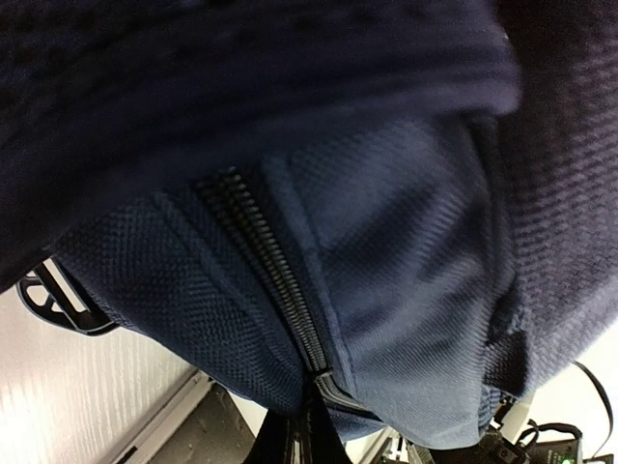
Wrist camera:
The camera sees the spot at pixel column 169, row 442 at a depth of 14.0 cm.
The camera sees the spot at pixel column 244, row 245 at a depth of 5.9 cm.
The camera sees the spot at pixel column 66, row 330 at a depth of 11.0 cm.
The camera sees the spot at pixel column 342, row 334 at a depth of 6.8 cm.
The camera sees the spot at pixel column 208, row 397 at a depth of 17.0 cm.
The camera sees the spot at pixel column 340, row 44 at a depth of 4.2 cm.
